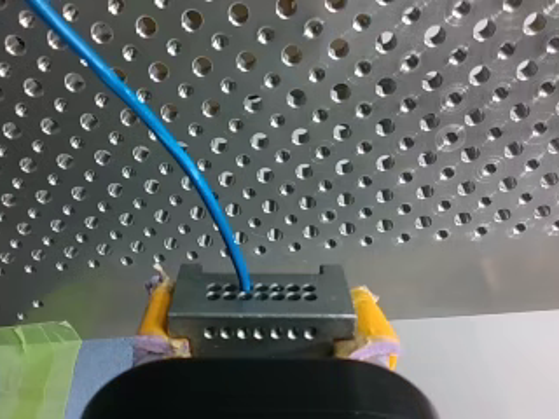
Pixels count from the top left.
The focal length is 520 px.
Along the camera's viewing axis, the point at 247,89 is 24 centimetres out.
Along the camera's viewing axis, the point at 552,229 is 29 centimetres out.
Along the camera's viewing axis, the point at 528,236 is 29 centimetres out.
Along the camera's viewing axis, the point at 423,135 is 25 centimetres out.
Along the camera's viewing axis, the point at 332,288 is 13 centimetres out.
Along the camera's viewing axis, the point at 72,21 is 22 centimetres out.
